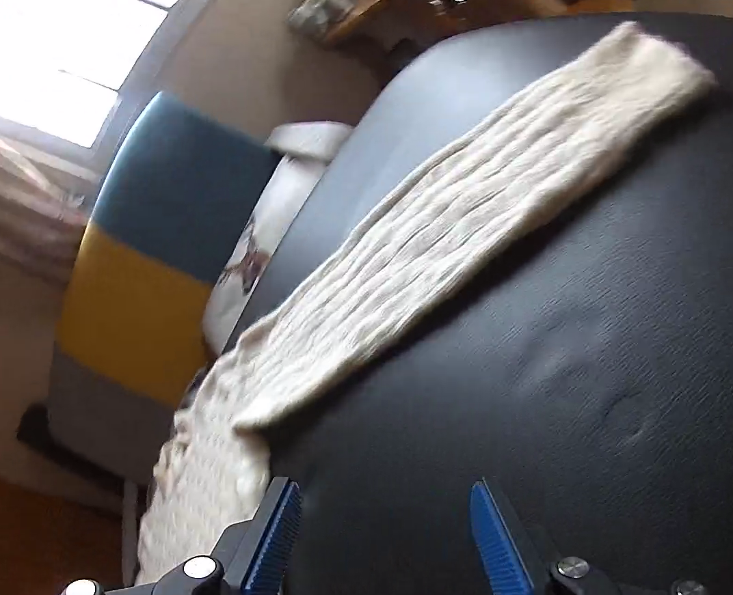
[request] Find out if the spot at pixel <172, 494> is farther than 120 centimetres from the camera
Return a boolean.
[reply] False
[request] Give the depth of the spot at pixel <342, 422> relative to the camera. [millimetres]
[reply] 252 millimetres.
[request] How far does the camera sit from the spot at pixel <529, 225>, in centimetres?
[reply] 19.1 centimetres.
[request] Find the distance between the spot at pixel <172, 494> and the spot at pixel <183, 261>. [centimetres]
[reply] 65.3 centimetres.
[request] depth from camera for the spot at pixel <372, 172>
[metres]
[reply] 0.385 metres.
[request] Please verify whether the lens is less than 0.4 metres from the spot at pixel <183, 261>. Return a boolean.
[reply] False
